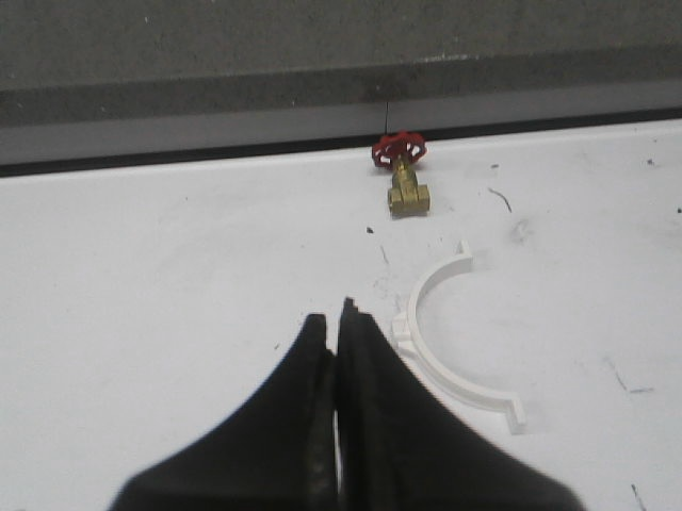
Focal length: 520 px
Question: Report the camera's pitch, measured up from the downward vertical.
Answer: 38 deg

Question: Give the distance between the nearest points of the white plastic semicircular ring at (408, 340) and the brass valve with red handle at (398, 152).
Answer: 5 centimetres

